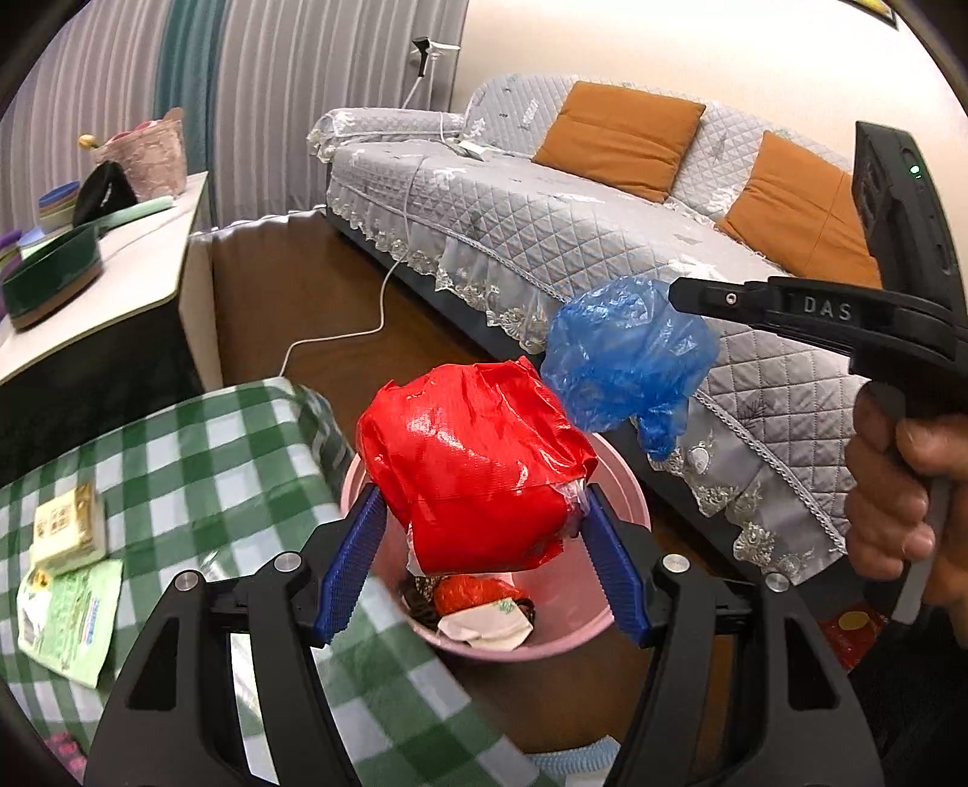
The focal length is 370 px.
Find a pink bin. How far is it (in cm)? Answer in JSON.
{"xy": [566, 594], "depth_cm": 37.3}
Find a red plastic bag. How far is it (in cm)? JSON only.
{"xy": [475, 454], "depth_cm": 10.3}
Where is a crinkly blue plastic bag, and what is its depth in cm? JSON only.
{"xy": [623, 356], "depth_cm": 17.1}
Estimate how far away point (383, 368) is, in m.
0.805
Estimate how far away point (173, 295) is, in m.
0.199
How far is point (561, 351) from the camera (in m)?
0.182
